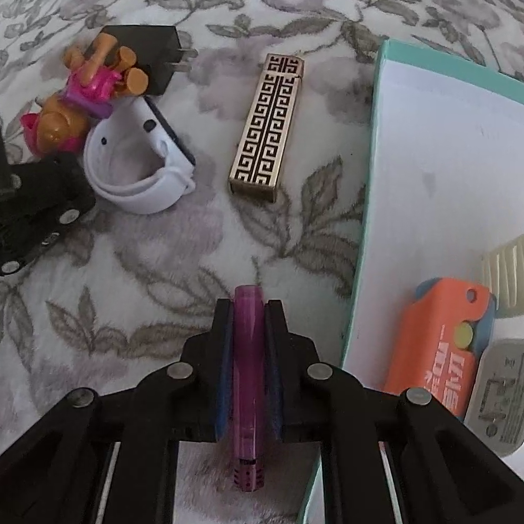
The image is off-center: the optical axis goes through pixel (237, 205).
Where in 3D space is the patterned bar, relative to the camera? Use the camera axes x right, y up, z backward and give the answer in mm.
=> (4, 21, -133)
